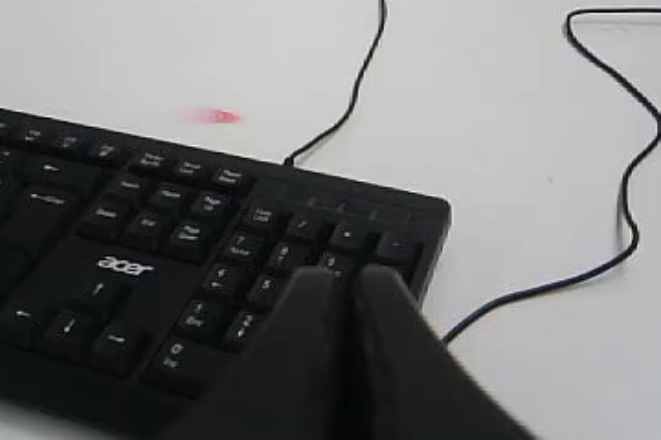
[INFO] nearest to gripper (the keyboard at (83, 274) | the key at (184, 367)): the key
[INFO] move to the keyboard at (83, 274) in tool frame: left: 9.2 cm / down: 9.6 cm / forward: 19.8 cm
